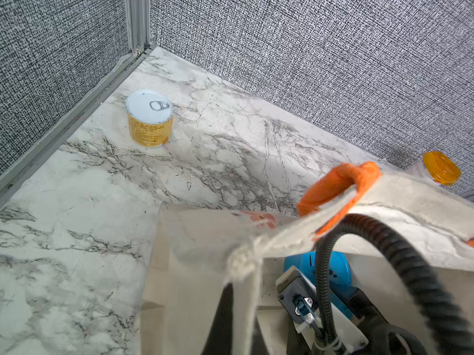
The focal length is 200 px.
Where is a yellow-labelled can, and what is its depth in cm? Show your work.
Location: (150, 118)
Edges: (128, 118), (172, 118)
Span in pixels = 172 - 128 = 44 px
Actual span ≈ 7.0 cm
Depth = focal length × actual span / span in pixels = 200 × 7.0 / 44 = 31.8 cm
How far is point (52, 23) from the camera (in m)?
0.313
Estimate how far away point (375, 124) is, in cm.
59.8
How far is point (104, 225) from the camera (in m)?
0.281
